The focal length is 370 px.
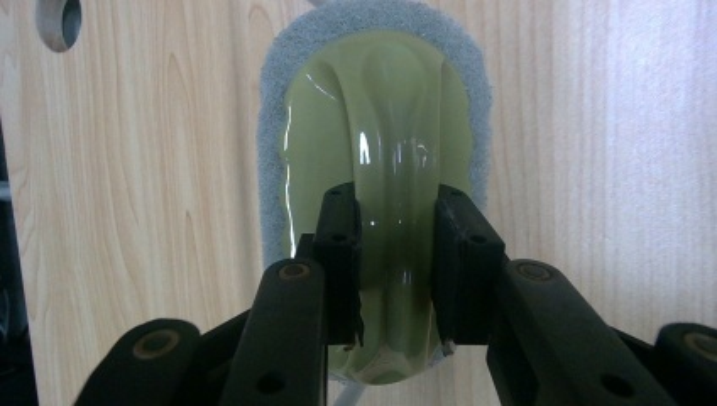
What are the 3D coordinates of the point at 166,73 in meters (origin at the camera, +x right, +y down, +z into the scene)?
(-0.119, -0.081, 0.227)

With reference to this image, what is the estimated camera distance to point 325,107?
109 millimetres

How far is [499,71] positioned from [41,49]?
31.6 cm

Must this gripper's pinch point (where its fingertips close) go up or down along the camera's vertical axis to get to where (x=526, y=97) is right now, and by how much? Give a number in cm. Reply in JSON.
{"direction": "up", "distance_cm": 4.8}

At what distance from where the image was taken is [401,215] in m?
0.095

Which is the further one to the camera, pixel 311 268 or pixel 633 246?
pixel 633 246

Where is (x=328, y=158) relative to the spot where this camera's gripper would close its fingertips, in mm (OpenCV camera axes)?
(-19, -16, 2)

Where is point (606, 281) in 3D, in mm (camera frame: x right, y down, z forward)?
(106, 34, 157)

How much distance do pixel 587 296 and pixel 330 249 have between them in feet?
0.455

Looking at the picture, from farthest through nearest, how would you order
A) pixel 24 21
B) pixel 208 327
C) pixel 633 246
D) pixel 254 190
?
pixel 24 21 → pixel 208 327 → pixel 254 190 → pixel 633 246

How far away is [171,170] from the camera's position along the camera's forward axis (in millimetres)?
234

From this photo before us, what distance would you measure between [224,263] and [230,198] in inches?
1.63

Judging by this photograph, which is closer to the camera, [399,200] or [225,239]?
[399,200]

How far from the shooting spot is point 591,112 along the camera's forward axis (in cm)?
15.1

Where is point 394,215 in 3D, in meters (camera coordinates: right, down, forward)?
(0.009, 0.003, 0.095)

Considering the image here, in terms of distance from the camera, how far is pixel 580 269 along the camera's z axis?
0.160m

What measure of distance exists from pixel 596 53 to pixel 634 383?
5.68 inches

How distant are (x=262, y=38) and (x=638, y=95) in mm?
179

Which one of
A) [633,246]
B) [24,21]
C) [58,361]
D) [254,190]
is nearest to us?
[633,246]

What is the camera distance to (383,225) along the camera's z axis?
95mm

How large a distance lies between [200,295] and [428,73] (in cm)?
20.8

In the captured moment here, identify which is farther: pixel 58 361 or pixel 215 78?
pixel 58 361

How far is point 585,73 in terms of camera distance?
150mm

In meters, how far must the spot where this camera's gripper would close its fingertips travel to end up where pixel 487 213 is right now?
0.078

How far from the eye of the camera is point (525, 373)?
2.46 inches

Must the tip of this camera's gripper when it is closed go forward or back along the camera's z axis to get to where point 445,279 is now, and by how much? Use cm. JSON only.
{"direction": "back", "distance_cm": 2.6}

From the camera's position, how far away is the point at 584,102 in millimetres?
151
